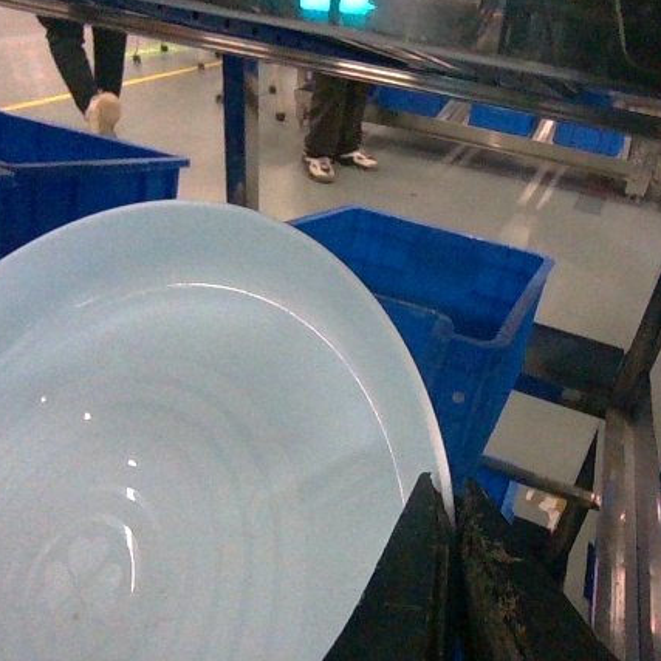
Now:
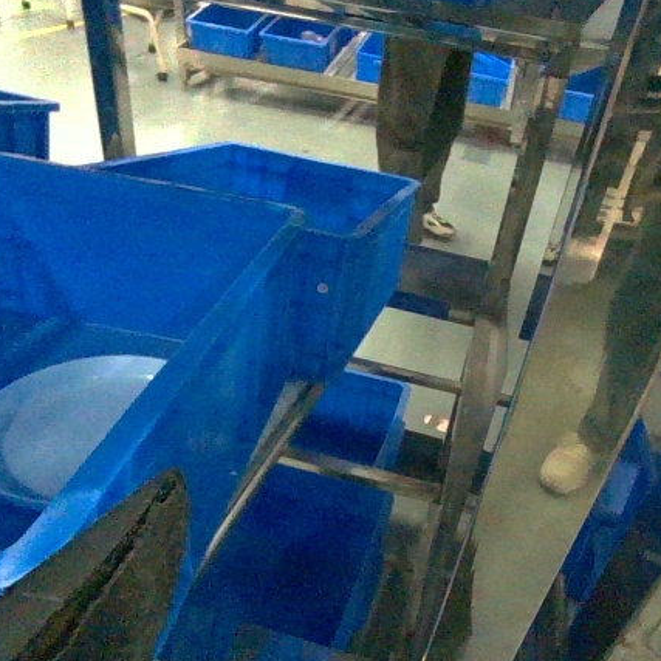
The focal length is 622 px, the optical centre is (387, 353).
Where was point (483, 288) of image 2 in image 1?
[615, 378]
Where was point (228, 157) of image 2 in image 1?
[351, 221]
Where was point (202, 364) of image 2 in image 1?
hidden
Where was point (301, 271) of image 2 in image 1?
[437, 379]
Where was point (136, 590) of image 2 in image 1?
on the gripper
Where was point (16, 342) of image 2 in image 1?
hidden
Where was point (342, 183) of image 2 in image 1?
[468, 254]
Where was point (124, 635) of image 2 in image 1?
on the gripper
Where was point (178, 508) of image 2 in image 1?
on the gripper
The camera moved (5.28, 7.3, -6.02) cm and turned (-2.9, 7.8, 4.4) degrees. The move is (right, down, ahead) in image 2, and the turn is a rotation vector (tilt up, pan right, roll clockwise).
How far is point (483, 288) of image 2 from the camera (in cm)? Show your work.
In image 1: (615, 378)
Lens distortion: small
Without the rotation = (615, 378) rotated by (2.9, -7.8, -4.4) degrees = (523, 332)
Disparity in y = 332 - 288 = 44 px
Pixels from centre = 332 - 353 = -21 px
Depth = (focal length * move down - pixels from centre * move ahead) / disparity = (622 * 7.3 - (-21) * (-6.02)) / 44 = (4540.6 - 126.42) / 44 = 4414.18 / 44 = 100.3 cm
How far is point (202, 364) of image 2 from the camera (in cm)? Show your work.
In image 1: hidden, so can't triangulate
Depth ~ 33.4 cm
